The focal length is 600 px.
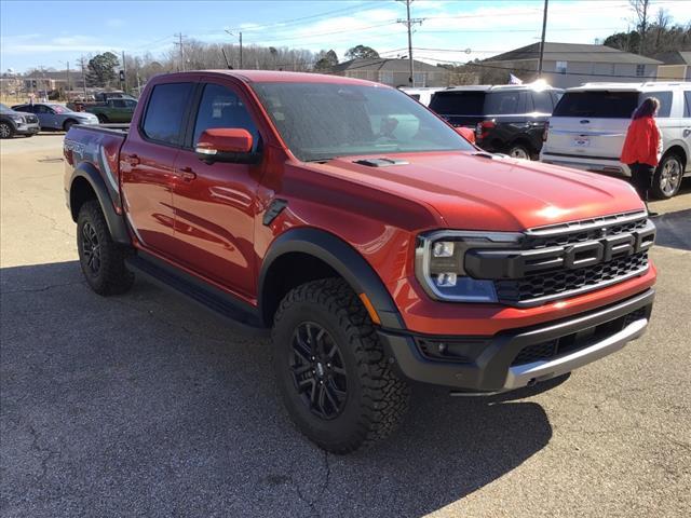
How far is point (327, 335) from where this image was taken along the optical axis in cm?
293

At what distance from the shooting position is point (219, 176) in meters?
3.59

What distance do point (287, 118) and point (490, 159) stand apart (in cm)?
129

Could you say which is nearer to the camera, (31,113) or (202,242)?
(202,242)

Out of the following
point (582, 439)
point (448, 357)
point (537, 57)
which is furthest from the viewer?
point (537, 57)

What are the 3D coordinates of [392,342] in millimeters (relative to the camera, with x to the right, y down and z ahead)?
(202, 360, 2564)

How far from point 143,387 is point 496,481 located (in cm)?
221

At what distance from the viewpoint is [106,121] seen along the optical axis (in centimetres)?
3142

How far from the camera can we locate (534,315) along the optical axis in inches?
99.0

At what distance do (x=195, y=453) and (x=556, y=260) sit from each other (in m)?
1.99

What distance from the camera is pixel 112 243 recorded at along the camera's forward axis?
5250 millimetres

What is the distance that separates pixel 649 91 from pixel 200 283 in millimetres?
8585

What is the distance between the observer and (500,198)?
2.68m

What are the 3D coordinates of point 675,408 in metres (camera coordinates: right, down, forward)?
(1.90, 0.86, 3.44)

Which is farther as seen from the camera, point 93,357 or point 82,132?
point 82,132

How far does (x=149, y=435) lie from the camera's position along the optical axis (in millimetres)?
3205

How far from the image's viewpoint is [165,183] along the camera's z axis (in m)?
4.19

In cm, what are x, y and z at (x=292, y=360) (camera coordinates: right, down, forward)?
(-29, 54, 318)

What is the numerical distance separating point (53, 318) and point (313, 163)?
3038 millimetres

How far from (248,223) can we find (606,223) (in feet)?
6.12

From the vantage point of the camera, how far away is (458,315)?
246cm

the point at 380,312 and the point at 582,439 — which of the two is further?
the point at 582,439

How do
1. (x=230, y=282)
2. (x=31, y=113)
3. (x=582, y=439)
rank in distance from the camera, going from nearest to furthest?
(x=582, y=439) < (x=230, y=282) < (x=31, y=113)
